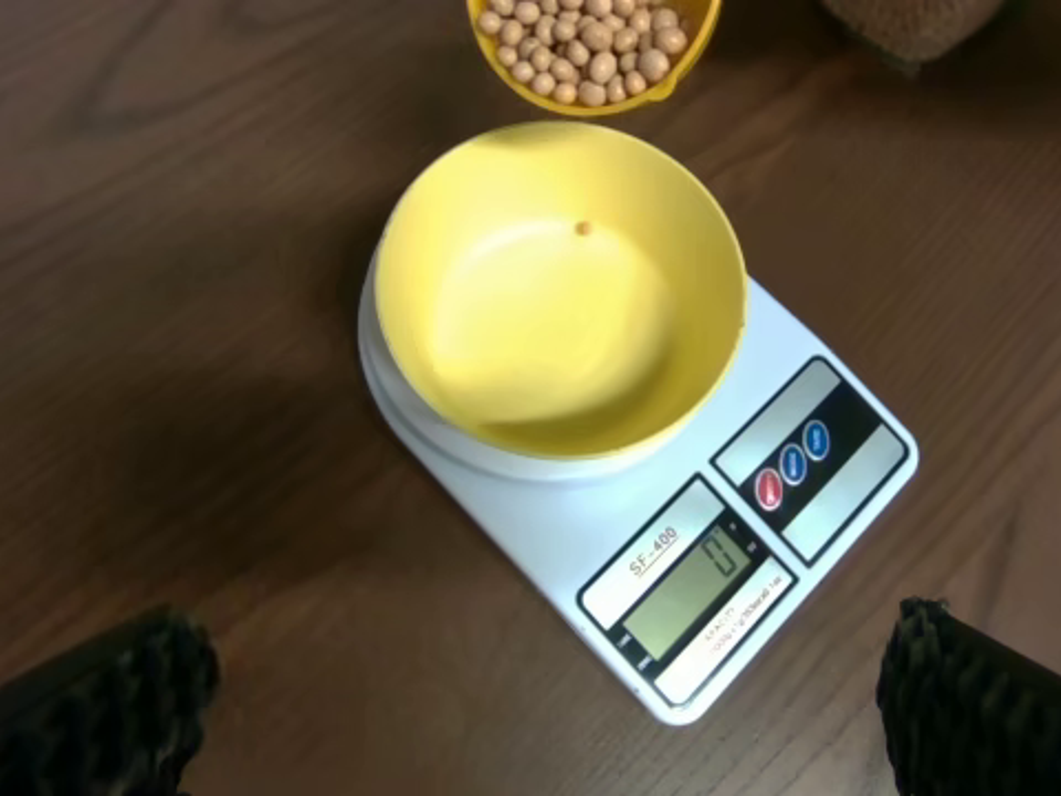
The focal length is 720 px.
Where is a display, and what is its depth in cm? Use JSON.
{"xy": [697, 582], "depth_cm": 26.5}
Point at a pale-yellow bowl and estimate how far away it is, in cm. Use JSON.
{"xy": [560, 264], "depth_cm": 28.3}
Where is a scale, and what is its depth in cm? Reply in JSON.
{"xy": [673, 540], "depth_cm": 26.8}
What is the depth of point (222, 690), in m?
0.26
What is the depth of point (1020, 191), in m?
0.35
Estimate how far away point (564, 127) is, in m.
0.25
